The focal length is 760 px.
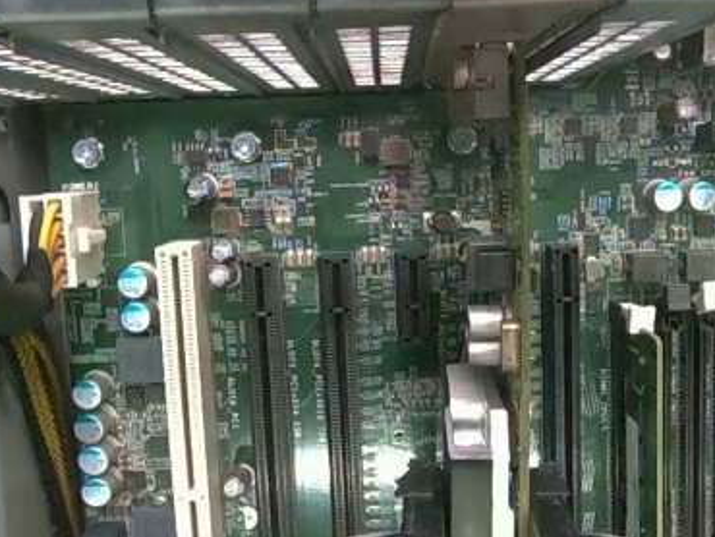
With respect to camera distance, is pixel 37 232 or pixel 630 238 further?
pixel 630 238

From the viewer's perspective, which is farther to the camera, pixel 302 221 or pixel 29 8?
pixel 302 221

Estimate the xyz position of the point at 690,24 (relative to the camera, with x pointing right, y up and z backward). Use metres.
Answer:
(0.054, 0.040, -0.117)

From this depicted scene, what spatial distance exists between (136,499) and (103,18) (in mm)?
158

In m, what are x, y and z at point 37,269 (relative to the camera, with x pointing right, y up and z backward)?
(-0.069, 0.000, -0.172)

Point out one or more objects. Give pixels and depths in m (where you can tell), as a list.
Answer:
- gpu [478,431]
- motherboard [346,199]: 0.211 m

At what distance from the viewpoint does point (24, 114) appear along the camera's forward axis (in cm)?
20.7

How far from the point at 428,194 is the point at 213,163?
0.194ft

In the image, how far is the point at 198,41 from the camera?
0.395 feet

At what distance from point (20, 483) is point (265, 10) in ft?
0.512

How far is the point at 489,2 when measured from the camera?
9.9cm

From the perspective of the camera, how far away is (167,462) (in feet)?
0.727

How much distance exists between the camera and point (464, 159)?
0.208 m

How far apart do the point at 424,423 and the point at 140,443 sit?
7.9cm

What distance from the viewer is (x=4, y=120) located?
0.200 m

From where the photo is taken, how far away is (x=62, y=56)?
0.128m

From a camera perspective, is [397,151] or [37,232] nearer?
[37,232]

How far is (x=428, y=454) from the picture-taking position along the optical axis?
21.9cm
